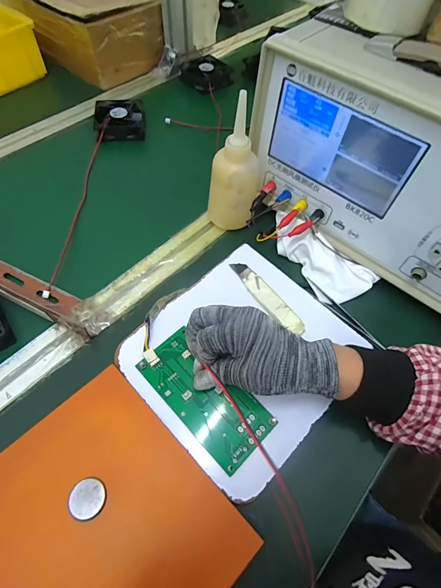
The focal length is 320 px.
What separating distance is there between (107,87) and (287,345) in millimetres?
605

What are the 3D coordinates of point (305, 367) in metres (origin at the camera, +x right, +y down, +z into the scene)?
(0.072, 0.062, 0.275)

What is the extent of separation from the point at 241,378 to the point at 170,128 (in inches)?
18.37

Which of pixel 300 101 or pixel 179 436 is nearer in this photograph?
pixel 179 436

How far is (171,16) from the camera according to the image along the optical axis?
0.584 m

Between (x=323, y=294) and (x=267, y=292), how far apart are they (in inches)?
2.91

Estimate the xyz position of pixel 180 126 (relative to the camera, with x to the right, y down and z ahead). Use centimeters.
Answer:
(-6.9, -29.0, 56.0)

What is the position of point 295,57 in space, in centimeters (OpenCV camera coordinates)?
(7.2, -22.6, 30.9)

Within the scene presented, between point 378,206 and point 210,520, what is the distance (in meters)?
0.342

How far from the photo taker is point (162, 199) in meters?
0.554

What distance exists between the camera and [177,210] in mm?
562

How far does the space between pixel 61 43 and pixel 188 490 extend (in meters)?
0.751

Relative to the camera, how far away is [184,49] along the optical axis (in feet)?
2.039

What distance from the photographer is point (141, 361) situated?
32.2 cm

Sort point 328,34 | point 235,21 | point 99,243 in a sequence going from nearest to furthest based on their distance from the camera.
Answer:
point 328,34
point 99,243
point 235,21

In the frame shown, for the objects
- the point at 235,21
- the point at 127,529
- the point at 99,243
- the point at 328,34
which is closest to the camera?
the point at 127,529

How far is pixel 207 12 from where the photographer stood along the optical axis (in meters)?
0.642

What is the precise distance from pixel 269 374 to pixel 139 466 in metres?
0.138

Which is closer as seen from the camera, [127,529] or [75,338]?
[127,529]

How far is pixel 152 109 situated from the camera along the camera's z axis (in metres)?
0.567

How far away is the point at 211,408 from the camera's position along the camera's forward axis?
1.010 feet

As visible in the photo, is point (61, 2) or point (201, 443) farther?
point (61, 2)

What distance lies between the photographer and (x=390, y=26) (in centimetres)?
30.6
